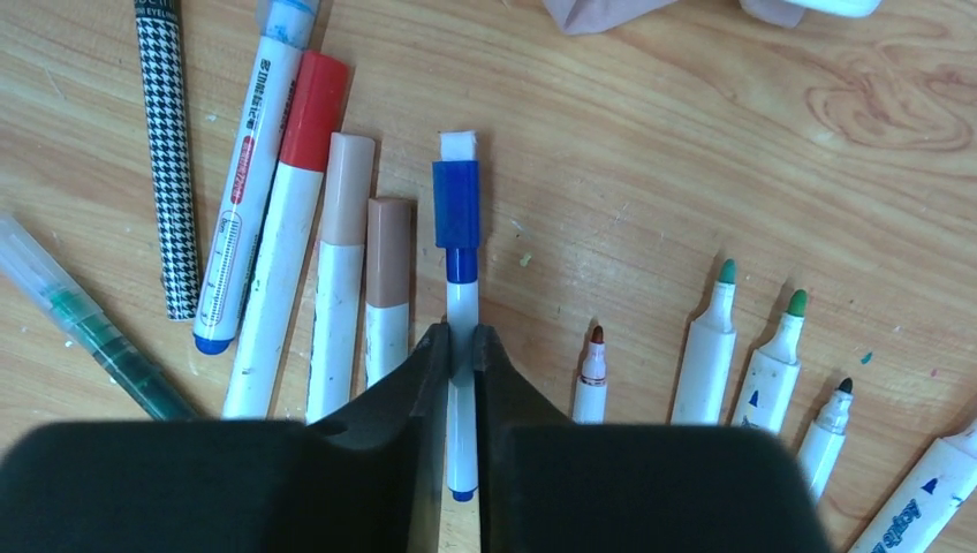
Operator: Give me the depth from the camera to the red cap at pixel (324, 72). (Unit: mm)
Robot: Approximately 133 millimeters
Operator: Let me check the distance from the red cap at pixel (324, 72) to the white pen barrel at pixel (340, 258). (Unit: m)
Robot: Approximately 0.051 meters
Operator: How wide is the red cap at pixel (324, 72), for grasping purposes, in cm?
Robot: Approximately 1.2 centimeters
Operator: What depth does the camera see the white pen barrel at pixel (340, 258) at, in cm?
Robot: Approximately 14.0 centimeters
